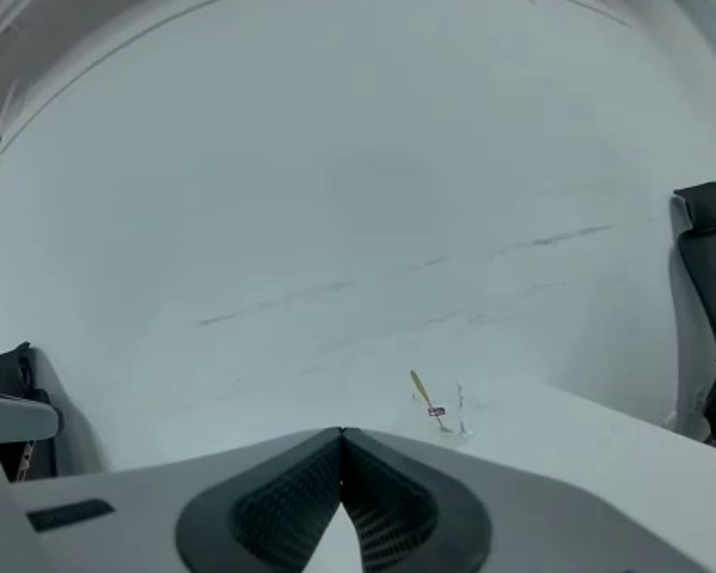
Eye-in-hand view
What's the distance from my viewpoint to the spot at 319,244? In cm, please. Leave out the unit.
49.8
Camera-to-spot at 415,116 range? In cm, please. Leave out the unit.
52.4
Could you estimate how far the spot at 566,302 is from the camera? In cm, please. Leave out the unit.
49.7
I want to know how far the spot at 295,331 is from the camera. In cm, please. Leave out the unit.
48.3
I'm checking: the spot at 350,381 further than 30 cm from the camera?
yes
